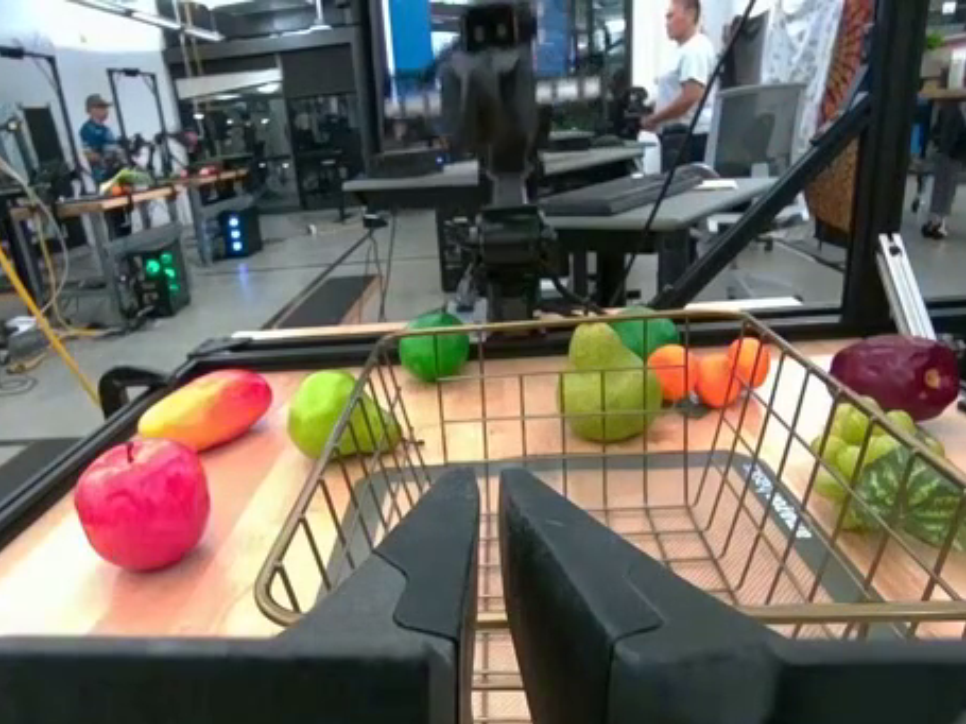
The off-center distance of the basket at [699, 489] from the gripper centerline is 17.1 cm to the right.
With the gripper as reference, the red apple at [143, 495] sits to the left.
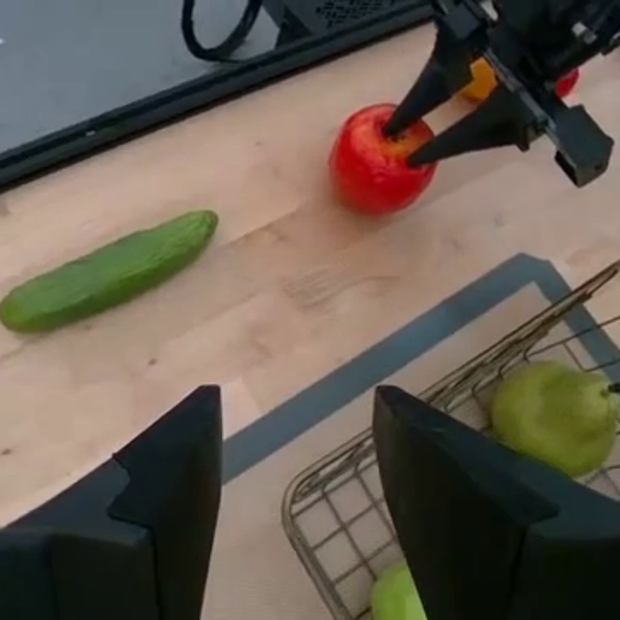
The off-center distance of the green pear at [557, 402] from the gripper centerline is 19.1 cm to the right.
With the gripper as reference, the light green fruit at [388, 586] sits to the right.
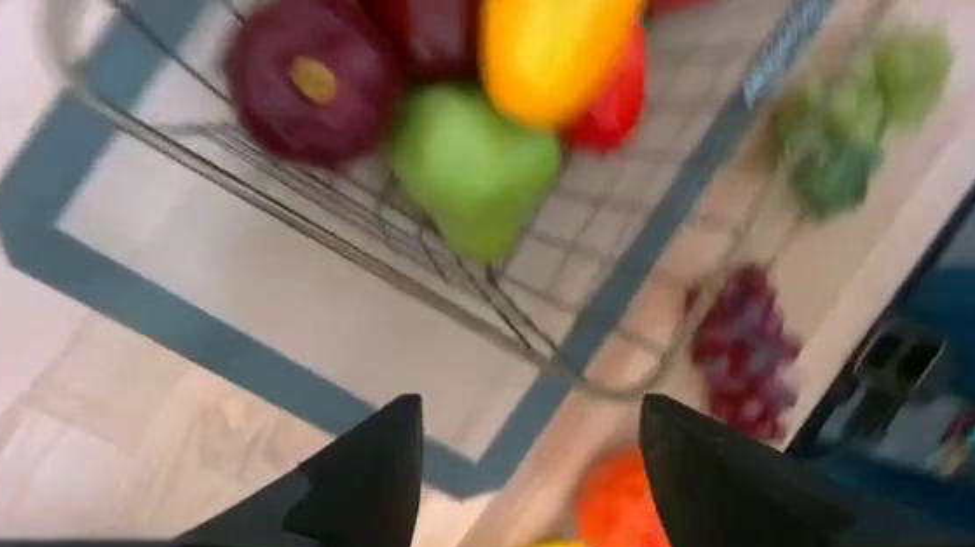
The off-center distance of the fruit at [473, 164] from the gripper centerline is 1.4 cm to the left.
